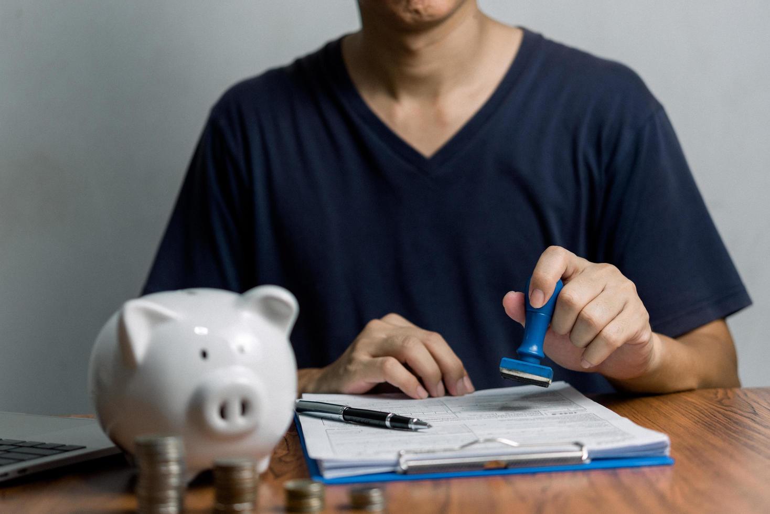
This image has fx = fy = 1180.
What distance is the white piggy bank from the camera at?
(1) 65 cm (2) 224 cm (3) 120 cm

1

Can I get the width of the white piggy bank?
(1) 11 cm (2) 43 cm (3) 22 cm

1

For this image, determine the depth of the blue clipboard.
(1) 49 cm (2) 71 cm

2

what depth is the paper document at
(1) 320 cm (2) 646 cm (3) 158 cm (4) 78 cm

4

